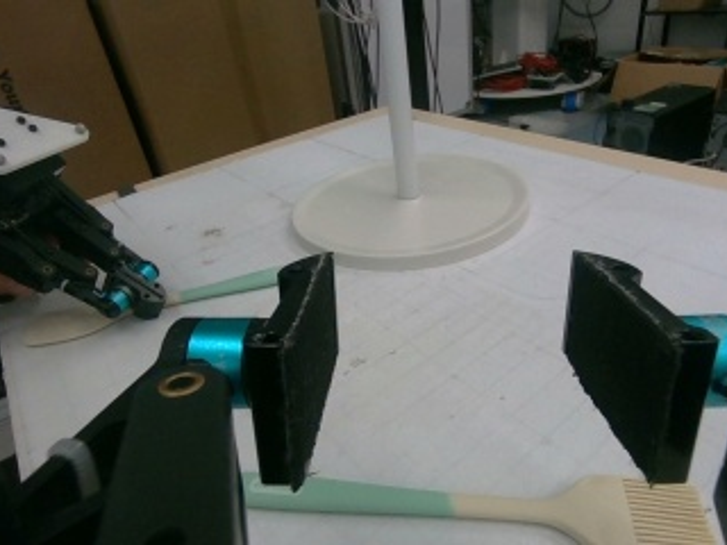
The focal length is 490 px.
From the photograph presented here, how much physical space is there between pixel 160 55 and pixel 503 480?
1.780 meters

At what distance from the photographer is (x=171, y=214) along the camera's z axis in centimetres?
50.9

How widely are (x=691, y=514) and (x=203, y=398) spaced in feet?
0.646

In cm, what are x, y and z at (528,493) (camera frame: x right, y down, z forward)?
(6.9, 9.2, 19.9)

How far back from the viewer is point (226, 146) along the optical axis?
186.8cm

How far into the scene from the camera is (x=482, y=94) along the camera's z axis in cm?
280.0

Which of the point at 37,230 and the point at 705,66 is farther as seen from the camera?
the point at 705,66

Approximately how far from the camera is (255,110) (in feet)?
6.193

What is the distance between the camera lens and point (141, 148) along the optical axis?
178.8 centimetres

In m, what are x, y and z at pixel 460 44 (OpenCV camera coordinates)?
(0.477, -1.123, 2.384)

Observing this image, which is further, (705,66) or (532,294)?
(705,66)

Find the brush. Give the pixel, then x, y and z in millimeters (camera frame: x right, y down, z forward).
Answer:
(489,502), at (51, 94, 196)

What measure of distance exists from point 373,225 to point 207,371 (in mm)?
336

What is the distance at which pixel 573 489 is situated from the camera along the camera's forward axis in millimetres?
193

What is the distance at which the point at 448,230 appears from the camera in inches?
14.82

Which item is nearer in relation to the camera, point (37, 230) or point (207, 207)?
point (37, 230)

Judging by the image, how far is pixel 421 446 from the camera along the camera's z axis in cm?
22.8

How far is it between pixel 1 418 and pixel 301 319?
4.812 ft
